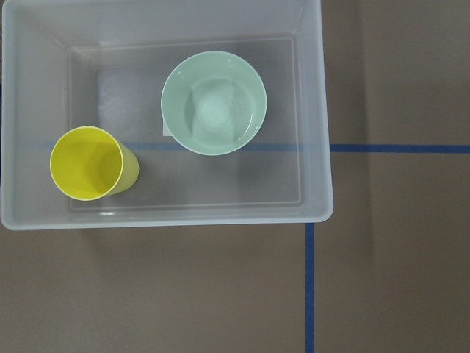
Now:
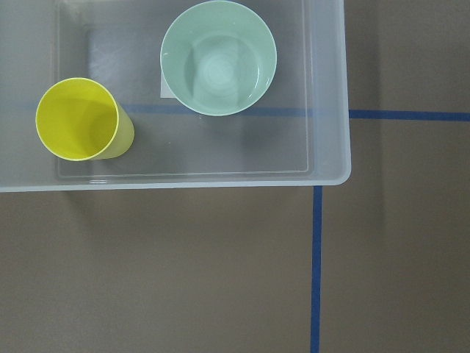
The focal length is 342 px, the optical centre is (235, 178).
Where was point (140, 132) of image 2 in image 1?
[145, 167]
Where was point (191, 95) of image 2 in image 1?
[190, 134]
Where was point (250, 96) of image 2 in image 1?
[244, 134]
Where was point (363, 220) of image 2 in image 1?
[352, 247]
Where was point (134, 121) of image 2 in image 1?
[139, 158]
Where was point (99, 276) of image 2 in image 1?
[108, 301]
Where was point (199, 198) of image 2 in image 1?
[199, 228]
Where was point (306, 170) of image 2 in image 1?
[298, 201]
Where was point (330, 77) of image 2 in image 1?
[315, 120]
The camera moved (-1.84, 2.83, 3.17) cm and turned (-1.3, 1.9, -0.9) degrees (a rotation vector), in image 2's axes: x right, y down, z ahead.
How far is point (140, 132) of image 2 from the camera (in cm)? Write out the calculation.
Same point in image 1: (145, 167)
Lens distortion: small
Corrected for the turn = (145, 167) rotated by (1.3, -1.9, 0.9) degrees = (133, 158)
Parallax in y = 158 − 132 = 26 px
Pixels from centre = 158 − 178 = -20 px
Depth = (focal length × move down − pixels from centre × move ahead) ÷ parallax = (342 × 2.83 − (-20) × 3.17) ÷ 26 = (967.86 − (-63.4)) ÷ 26 = 1031.26 ÷ 26 = 39.7 cm
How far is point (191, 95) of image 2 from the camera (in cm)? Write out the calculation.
Same point in image 1: (190, 134)
Lens distortion: small
Corrected for the turn = (190, 134) rotated by (1.3, -1.9, 0.9) degrees = (179, 125)
Parallax in y = 125 − 95 = 30 px
Pixels from centre = 125 − 178 = -53 px
Depth = (focal length × move down − pixels from centre × move ahead) ÷ parallax = (342 × 2.83 − (-53) × 3.17) ÷ 30 = (967.86 − (-168.01)) ÷ 30 = 1135.87 ÷ 30 = 37.9 cm
